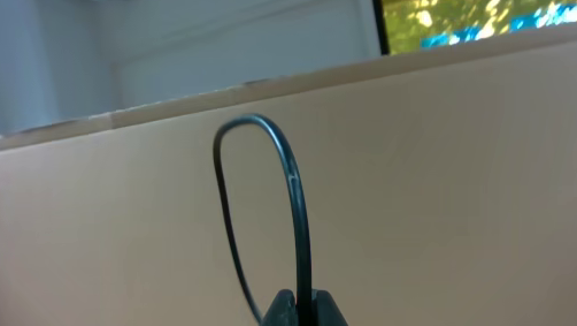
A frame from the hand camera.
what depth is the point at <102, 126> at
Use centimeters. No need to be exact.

74 centimeters

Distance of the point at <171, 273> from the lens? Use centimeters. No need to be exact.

71 centimeters

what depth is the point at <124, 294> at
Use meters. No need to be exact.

0.74 meters

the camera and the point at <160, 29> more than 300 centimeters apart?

No

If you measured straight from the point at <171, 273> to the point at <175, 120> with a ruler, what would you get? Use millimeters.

286 millimeters

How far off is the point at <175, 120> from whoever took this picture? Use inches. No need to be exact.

27 inches

